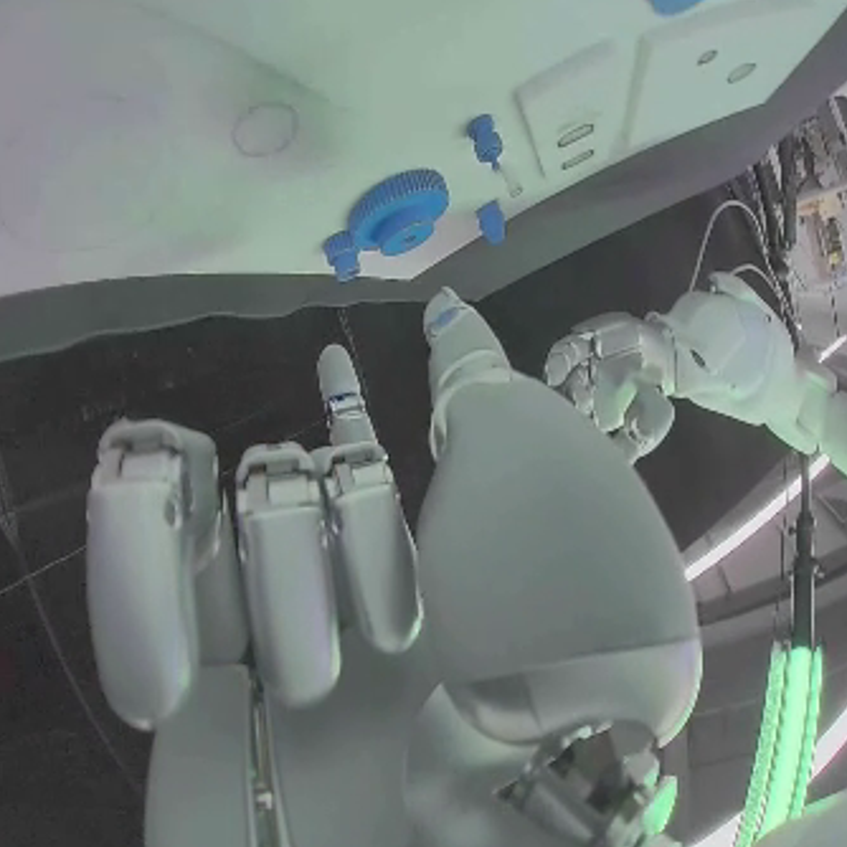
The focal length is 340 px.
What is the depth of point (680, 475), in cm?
114.5
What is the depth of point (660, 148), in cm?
24.2
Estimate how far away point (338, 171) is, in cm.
14.0
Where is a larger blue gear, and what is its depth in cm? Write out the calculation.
Location: (399, 216)
Endpoints: (353, 238), (448, 190)
Apparent size = √((448 - 353)² + (238 - 190)²) = 106 px
Physical size ≈ 5.8 cm
Depth = focal length · physical size / apparent size = 340 · 5.8 / 106 = 18.6 cm
